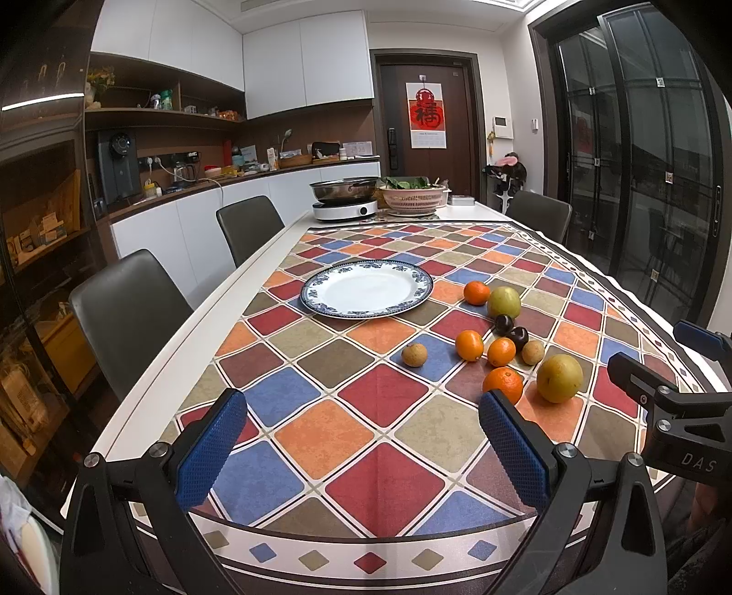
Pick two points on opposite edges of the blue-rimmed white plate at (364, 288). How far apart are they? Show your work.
Actual size ~ 21.6 cm
Opposite edges: (300, 295), (433, 283)
Size in pixels = sqrt((433 - 300)**2 + (295 - 283)**2) = 134 px
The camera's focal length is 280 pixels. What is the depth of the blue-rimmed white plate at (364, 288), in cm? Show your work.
Distance = focal length * actual size / size in pixels = 280 * 21.6 / 134 = 45.1 cm
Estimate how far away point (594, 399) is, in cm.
21.1
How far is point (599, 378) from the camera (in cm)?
23.3
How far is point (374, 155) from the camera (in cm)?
209.3
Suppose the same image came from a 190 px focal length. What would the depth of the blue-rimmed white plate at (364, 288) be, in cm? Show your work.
Distance = focal length * actual size / size in pixels = 190 * 21.6 / 134 = 30.6 cm
